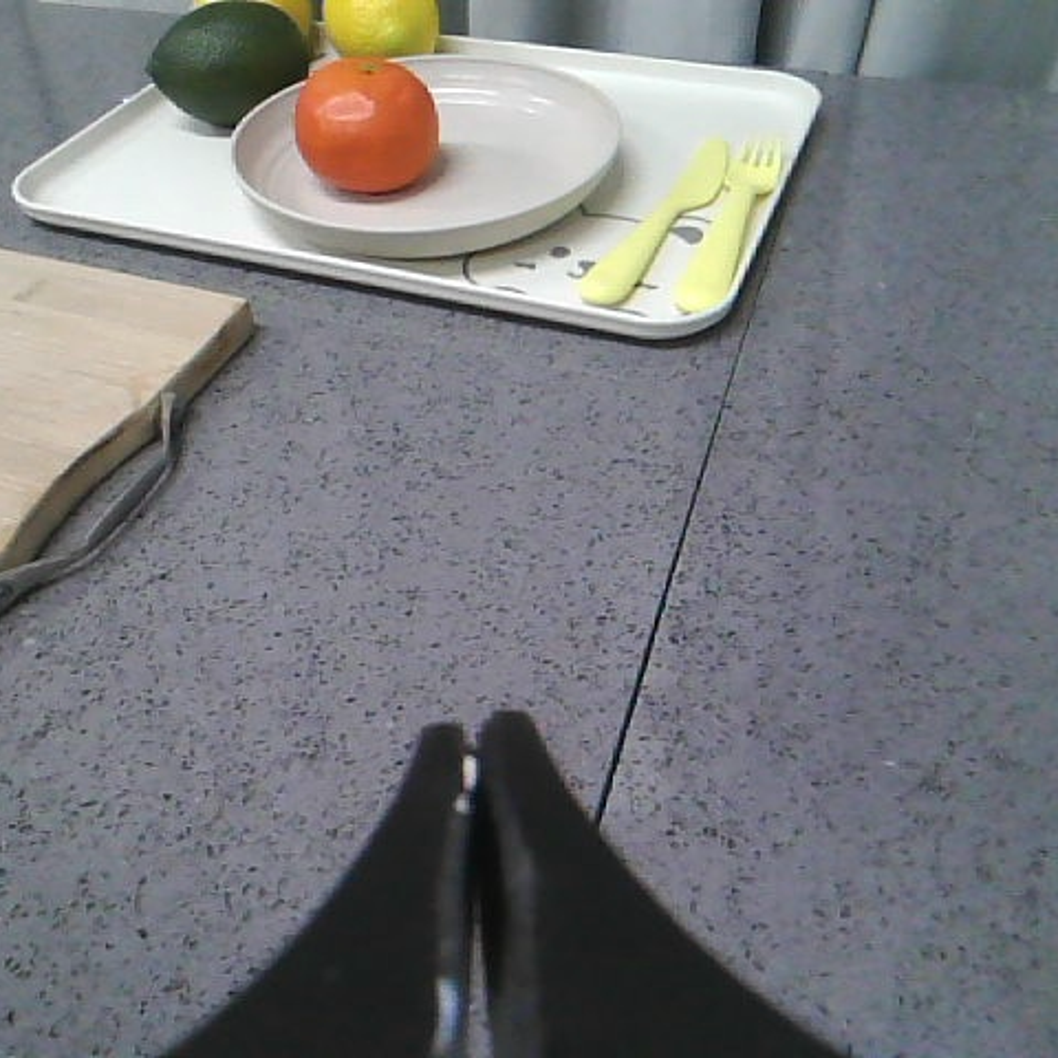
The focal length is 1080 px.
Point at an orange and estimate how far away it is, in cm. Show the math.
Pixel: (366, 111)
Edge pixels: (296, 125), (437, 125)
Apparent size = 437 - 296 = 141 px
True size ≈ 6.8 cm
Depth = focal length * true size / apparent size = 1080 * 6.8 / 141 = 52.1 cm
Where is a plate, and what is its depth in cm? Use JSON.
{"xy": [532, 133], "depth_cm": 59.7}
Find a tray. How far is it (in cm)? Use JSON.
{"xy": [146, 175], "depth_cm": 58.6}
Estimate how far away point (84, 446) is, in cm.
40.2
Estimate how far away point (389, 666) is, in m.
0.34
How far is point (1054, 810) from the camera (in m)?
0.30
